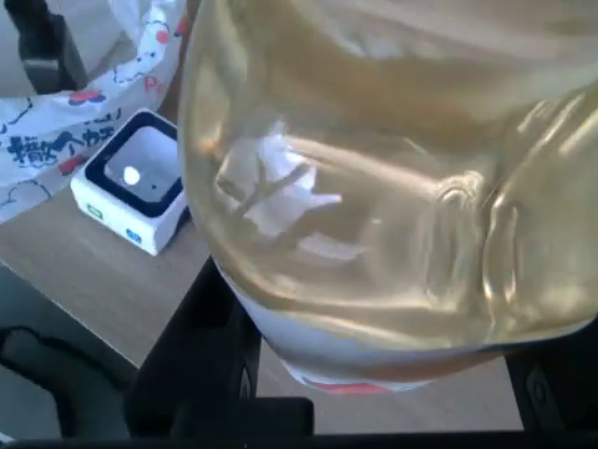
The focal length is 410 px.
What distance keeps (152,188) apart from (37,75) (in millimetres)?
150

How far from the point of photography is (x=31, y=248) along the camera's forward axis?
414mm

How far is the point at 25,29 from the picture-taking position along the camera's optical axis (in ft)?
1.235

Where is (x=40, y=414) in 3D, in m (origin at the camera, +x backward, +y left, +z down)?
(-0.739, 0.451, 0.334)

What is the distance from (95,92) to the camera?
1.258 ft

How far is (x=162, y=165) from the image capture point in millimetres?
404

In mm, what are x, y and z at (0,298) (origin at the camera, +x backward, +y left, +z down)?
(-1027, 719, 180)

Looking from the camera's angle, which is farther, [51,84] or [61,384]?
[61,384]

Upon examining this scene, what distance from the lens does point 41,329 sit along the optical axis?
1.007 metres

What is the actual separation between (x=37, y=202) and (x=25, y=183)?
0.074 feet

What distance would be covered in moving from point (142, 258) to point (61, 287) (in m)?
0.075

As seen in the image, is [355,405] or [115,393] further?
[115,393]

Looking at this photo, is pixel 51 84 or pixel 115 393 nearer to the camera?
pixel 51 84

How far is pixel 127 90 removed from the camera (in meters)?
0.393

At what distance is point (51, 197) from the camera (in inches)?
17.18

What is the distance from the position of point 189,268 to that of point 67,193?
151 millimetres

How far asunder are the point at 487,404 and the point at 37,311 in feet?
3.402

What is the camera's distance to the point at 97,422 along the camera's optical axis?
0.918m

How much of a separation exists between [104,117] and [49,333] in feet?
2.692

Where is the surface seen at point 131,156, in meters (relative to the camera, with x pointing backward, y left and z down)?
(-0.404, 0.162, -0.066)

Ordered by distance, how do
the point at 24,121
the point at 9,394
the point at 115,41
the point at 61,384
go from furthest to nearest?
the point at 61,384 → the point at 9,394 → the point at 115,41 → the point at 24,121

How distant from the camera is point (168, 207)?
0.389m

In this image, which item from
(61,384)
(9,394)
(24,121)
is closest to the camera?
(24,121)
